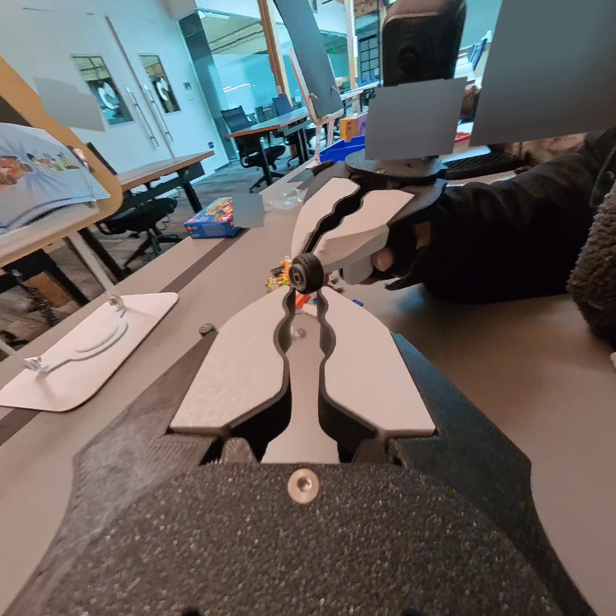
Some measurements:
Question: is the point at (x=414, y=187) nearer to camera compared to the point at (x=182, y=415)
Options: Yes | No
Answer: No

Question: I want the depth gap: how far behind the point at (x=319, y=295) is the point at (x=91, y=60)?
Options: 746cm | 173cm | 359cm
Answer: 359cm

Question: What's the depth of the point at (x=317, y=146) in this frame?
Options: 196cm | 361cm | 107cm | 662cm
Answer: 107cm

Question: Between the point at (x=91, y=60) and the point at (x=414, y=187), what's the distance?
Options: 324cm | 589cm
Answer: 589cm

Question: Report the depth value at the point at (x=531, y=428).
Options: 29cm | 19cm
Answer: 19cm

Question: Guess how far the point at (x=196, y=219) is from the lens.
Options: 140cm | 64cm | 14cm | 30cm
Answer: 64cm

